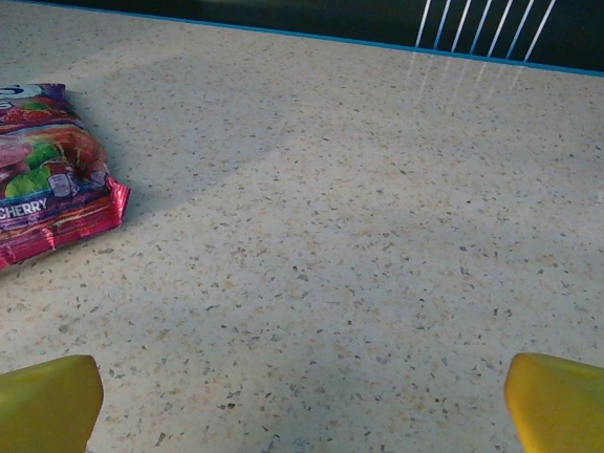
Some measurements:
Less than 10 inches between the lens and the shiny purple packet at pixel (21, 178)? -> yes
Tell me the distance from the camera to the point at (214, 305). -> approximately 7.5 inches
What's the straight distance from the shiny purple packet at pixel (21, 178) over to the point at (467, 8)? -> approximately 15.3 inches
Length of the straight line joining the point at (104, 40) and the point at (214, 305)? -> approximately 11.8 inches
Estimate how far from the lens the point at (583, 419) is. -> approximately 2.8 inches
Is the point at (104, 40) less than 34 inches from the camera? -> yes
